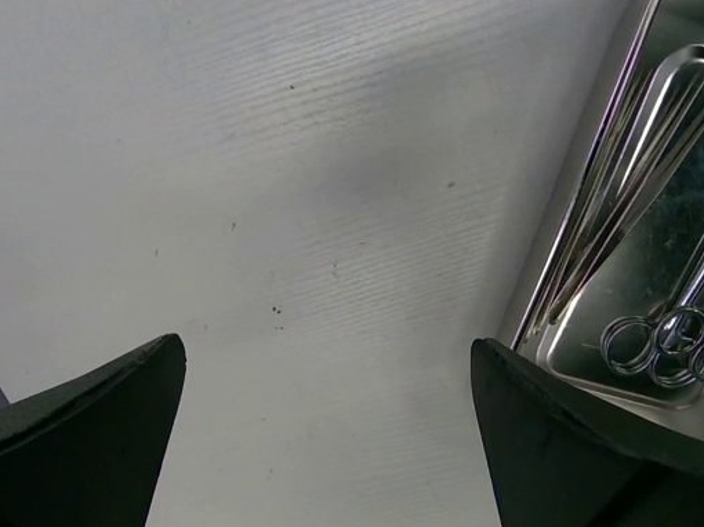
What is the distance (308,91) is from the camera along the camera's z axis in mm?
255

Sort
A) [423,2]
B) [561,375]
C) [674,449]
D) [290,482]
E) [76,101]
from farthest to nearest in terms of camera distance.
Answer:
[290,482] > [561,375] > [76,101] > [423,2] > [674,449]

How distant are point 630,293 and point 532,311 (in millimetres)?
50

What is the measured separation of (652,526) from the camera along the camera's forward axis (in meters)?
0.060

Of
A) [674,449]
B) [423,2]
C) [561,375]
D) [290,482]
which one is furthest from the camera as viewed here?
[290,482]

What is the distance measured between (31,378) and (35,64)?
0.578 ft

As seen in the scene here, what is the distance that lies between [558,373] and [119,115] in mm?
261

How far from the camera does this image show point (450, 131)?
25.7cm

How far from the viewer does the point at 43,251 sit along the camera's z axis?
288 mm

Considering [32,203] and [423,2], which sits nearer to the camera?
[423,2]

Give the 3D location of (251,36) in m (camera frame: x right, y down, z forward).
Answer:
(-0.045, -0.103, 0.249)

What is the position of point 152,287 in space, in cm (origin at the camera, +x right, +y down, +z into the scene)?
(-10.8, 1.3, 29.1)

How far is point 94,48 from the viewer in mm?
255

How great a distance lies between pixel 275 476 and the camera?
1.071ft

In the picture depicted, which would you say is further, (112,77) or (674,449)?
(112,77)

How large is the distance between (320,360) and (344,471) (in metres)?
0.076

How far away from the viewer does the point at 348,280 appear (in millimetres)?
284

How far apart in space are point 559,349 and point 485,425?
17.0 centimetres

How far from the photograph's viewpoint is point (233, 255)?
283 mm

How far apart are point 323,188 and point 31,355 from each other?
0.198 m

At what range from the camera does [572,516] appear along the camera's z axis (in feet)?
0.269

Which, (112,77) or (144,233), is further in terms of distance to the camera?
(144,233)

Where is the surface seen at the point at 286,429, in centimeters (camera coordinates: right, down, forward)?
(-3.9, 9.8, 31.5)
